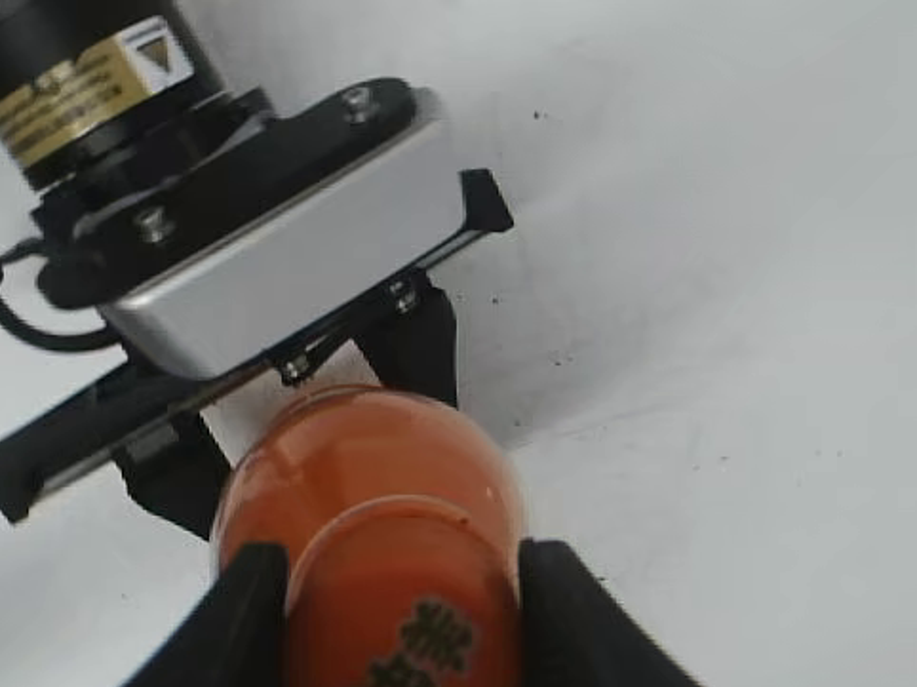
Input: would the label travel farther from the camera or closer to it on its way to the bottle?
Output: Closer
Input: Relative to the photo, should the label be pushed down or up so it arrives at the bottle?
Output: Down
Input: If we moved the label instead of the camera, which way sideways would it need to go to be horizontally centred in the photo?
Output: Right
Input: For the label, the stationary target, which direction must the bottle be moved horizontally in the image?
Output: Left
